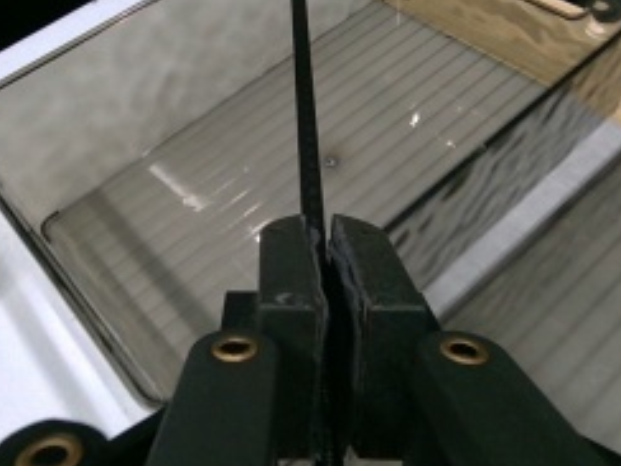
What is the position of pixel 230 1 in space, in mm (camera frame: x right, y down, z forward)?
(-39, -113, 263)

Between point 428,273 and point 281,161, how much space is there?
0.094 m

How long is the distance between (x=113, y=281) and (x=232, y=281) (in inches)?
2.15

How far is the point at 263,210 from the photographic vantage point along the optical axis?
0.258 metres

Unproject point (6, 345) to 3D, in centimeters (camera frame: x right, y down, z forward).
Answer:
(-13.1, 4.8, 22.7)

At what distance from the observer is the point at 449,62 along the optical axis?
1.002ft

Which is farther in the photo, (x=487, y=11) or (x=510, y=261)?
(x=487, y=11)

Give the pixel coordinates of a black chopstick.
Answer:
(304, 105)

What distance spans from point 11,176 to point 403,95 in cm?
19.5

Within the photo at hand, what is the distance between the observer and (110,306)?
23.1cm

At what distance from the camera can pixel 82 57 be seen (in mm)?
225

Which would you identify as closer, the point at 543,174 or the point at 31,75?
the point at 31,75

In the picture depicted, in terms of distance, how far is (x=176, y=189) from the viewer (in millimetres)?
268

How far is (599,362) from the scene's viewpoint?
0.696 ft

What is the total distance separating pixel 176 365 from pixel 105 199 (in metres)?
0.097

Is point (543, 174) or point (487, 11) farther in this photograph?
point (487, 11)

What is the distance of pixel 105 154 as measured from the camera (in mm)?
263

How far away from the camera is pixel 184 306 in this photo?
23.3cm
